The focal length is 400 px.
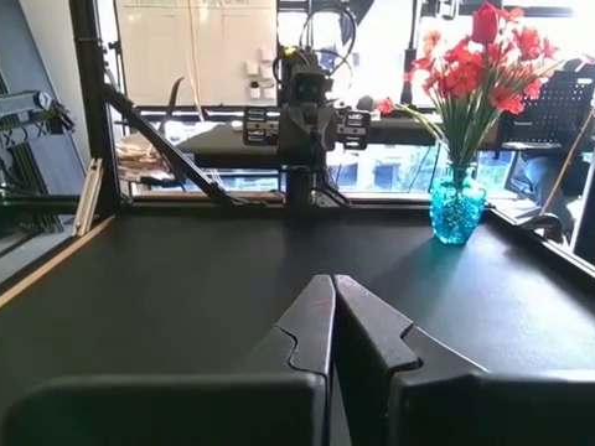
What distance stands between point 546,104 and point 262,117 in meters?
2.279

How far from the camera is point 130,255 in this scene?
23.05 inches

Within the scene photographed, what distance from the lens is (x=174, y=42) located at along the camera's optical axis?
298.7 centimetres

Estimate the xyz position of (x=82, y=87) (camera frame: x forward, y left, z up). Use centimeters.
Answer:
(67.9, 36.5, 23.0)

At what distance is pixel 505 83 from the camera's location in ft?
1.718

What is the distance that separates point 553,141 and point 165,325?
259.0 centimetres

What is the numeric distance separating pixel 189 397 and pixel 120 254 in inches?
24.02

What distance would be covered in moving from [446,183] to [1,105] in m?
0.814

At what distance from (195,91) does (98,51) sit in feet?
8.460

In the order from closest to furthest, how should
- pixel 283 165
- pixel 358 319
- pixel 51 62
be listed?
pixel 358 319
pixel 283 165
pixel 51 62

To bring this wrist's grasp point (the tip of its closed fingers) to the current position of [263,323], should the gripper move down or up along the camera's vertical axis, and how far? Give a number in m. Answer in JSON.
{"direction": "down", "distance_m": 0.087}

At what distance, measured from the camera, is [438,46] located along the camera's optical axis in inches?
21.96

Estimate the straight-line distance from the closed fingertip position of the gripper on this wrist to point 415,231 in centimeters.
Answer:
62.8

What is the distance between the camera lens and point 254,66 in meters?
3.100

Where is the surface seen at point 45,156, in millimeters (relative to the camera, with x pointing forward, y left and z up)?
(2745, 1730, 455)

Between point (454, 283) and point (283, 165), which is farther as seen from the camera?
point (283, 165)

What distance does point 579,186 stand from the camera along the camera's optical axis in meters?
2.664

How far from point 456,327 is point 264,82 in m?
3.008

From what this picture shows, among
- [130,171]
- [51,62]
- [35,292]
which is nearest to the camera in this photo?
[35,292]

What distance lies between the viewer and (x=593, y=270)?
1.718ft

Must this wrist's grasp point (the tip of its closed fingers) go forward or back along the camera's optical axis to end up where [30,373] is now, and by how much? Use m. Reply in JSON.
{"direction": "forward", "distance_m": 0.239}

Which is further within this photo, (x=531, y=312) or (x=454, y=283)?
(x=454, y=283)

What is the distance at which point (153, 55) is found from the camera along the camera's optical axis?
9.832 feet

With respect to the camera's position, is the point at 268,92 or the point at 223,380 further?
the point at 268,92

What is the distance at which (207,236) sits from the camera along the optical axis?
66.7 centimetres

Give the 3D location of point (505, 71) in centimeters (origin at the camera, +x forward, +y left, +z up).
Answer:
(51.9, -26.9, 19.7)

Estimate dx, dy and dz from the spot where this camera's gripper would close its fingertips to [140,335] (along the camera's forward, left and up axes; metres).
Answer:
(0.292, 0.167, -0.093)
